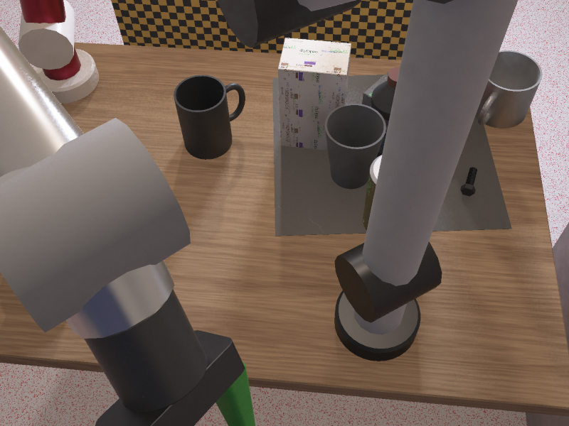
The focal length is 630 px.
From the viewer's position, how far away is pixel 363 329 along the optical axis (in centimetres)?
78.9

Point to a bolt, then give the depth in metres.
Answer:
(469,182), 0.940 metres

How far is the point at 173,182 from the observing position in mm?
970

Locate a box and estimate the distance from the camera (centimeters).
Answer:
[311,89], 89.7 centimeters

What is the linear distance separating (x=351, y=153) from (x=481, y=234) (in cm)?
22.3

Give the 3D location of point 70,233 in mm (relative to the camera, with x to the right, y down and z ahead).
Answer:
(-131, 13, 389)

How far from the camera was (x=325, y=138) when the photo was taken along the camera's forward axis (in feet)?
3.201

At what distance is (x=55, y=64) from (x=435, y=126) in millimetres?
744

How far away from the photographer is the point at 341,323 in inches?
31.28

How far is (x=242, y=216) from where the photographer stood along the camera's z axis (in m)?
0.933

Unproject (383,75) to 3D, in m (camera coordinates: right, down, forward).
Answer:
(0.165, -0.229, 1.055)

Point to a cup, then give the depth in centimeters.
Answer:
(353, 133), 94.6 centimeters

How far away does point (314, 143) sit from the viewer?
3.246 ft

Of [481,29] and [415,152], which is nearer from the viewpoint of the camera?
[481,29]

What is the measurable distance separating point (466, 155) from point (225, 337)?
60.3cm

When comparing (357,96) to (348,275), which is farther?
(357,96)

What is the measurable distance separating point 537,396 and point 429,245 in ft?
0.831

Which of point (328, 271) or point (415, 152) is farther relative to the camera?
point (328, 271)

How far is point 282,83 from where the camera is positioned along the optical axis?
2.937 ft

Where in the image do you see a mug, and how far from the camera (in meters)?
(209, 123), 0.931 meters

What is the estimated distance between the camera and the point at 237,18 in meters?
0.474
